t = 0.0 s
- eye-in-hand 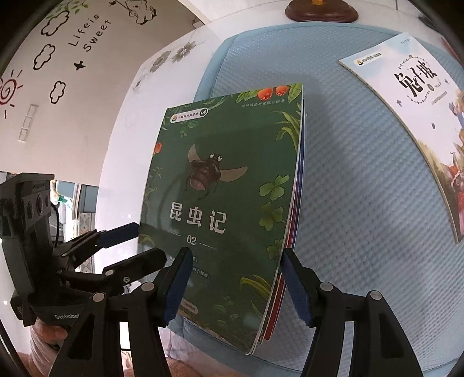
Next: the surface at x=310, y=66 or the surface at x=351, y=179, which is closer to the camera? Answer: The surface at x=351, y=179
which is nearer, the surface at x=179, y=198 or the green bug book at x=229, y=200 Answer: The green bug book at x=229, y=200
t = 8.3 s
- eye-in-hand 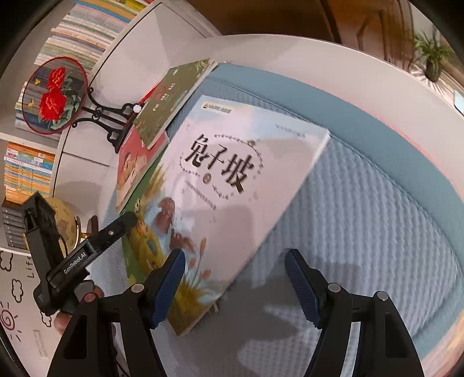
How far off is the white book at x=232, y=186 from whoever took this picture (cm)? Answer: 14.8 cm
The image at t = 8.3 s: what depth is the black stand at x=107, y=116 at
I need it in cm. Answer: 33.9 cm
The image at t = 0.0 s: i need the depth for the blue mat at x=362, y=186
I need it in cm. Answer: 11.6 cm
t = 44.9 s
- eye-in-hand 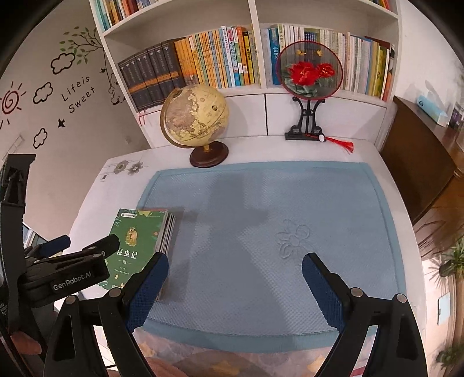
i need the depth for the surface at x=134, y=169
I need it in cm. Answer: 65.0 cm
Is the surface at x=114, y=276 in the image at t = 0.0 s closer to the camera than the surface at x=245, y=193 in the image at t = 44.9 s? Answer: Yes
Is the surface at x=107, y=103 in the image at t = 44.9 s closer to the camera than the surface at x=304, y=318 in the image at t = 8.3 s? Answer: No
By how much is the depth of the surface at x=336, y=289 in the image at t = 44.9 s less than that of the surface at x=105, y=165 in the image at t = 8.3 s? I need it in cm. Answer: 36.6 cm
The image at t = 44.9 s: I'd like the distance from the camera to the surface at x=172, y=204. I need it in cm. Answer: 49.3 cm
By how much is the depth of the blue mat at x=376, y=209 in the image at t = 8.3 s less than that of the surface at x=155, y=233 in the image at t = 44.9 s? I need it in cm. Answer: 28.8 cm
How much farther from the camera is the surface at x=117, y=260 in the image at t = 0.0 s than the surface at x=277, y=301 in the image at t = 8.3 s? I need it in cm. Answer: 21.2 cm
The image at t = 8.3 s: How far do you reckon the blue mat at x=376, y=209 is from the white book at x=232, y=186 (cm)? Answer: 11.2 cm
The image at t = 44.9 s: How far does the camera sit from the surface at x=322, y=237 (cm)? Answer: 37.2 cm
